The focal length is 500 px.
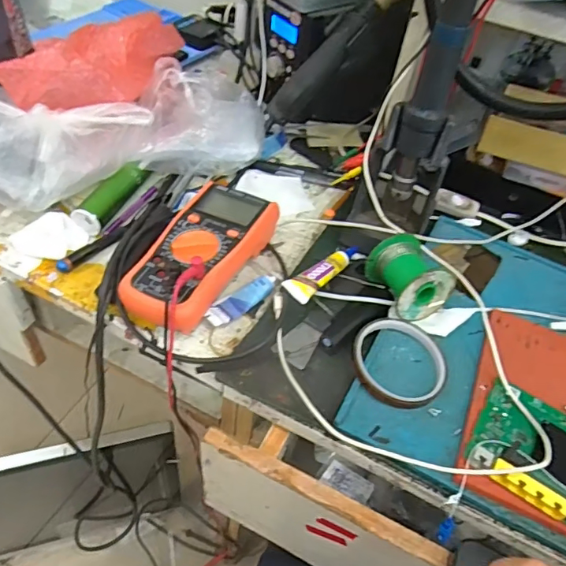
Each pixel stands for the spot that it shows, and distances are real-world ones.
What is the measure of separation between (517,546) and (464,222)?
370 mm

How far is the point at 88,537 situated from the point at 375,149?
96.3 centimetres

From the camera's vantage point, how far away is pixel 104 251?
0.52 metres

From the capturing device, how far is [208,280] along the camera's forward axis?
1.516 ft

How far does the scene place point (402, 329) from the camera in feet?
1.56

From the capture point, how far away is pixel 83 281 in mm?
504

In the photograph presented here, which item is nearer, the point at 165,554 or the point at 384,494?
the point at 384,494

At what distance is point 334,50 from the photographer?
0.62 m

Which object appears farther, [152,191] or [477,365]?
[152,191]

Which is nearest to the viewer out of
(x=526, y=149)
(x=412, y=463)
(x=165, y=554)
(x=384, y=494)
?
(x=412, y=463)

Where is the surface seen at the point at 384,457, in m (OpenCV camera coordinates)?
(0.083, 0.143, 0.408)

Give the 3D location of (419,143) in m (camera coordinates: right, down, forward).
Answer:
(0.140, -0.143, 0.510)

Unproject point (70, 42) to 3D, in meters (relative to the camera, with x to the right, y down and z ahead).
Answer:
(-0.239, -0.270, 0.560)

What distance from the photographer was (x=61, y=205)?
56.2 centimetres

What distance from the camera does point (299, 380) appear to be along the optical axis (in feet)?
1.46

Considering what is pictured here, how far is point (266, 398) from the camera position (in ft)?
1.42

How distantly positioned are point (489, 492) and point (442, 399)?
83mm

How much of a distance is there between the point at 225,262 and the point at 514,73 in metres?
0.55

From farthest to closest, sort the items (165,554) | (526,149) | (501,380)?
(165,554) → (526,149) → (501,380)

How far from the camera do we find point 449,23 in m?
0.43

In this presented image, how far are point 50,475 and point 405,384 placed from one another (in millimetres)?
910

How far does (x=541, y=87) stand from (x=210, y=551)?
1025mm
